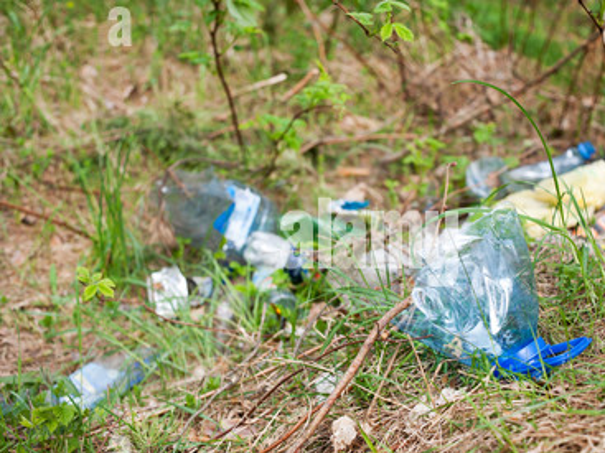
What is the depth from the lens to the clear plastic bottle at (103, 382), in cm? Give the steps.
Edges: (54, 401), (151, 349)
Real size across the view ~ 38.1 cm
Size in the image = sqrt((151 - 54)**2 + (401 - 349)**2) = 110 px
Focal length ~ 560 px
Distance = focal length * real size / size in the image = 560 * 38.1 / 110 = 194.0 cm
